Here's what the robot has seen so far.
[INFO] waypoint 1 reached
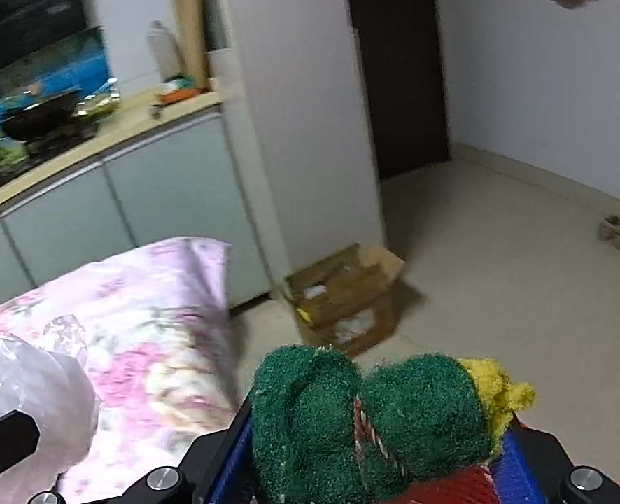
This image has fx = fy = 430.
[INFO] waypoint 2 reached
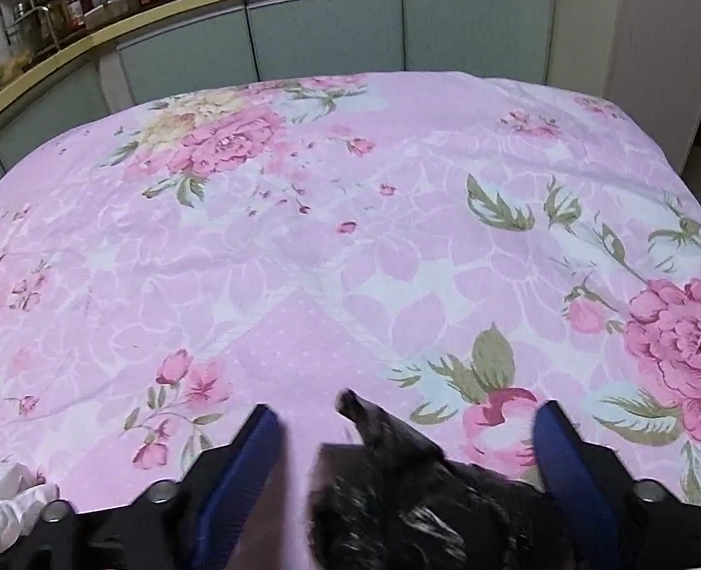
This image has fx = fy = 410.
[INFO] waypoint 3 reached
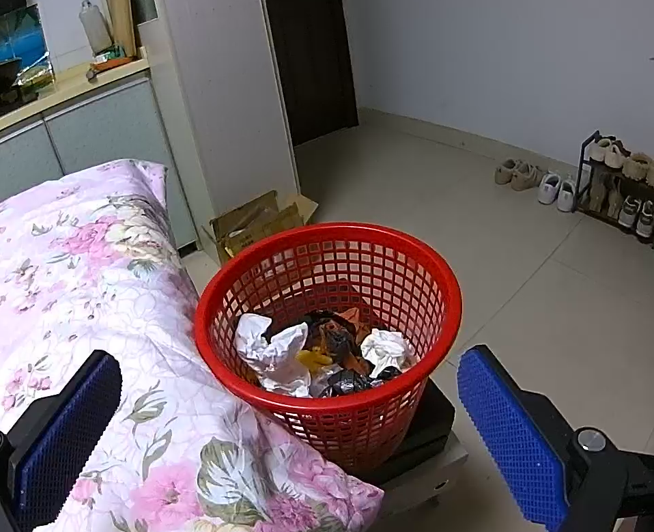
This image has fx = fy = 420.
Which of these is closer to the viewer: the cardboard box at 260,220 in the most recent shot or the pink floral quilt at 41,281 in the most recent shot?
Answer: The pink floral quilt.
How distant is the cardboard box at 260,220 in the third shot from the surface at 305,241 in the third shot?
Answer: 0.89 m.
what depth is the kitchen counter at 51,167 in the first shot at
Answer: 1.07 m.
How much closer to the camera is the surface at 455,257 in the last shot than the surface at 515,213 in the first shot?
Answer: 0.37 m.
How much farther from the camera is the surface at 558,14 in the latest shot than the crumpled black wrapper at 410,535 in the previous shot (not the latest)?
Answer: 1.25 m.
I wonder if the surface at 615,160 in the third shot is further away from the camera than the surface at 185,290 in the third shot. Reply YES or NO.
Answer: YES.
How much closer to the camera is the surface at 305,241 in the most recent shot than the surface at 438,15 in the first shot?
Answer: 1.64 m.
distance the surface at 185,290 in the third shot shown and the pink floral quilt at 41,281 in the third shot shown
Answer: 0.16 m.
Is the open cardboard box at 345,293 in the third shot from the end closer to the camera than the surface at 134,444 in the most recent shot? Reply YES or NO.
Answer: NO.
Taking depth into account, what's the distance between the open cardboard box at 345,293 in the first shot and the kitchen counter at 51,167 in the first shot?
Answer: 0.93 m.
